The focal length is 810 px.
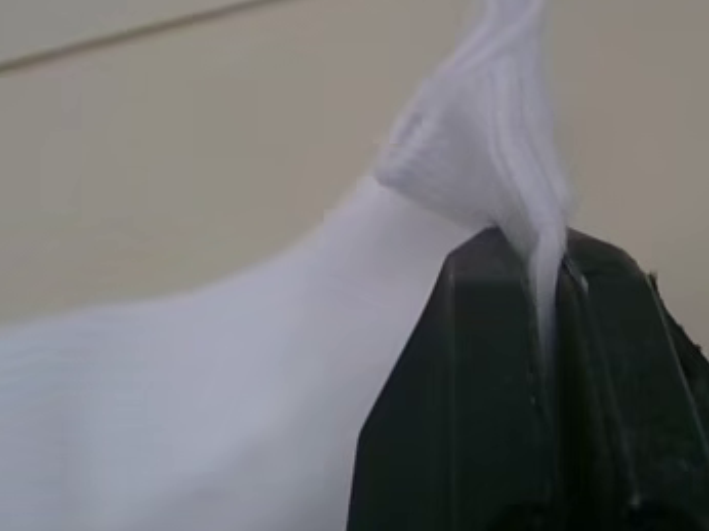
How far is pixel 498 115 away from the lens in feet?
0.296

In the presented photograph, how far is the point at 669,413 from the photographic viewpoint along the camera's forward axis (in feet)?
0.204

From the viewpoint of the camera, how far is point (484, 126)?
90 millimetres

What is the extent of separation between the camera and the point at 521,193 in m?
0.084

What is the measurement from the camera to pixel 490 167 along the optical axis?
0.285ft

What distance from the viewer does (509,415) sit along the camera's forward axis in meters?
0.062

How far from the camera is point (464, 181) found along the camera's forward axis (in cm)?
9.1

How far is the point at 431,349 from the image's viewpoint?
7.0 centimetres
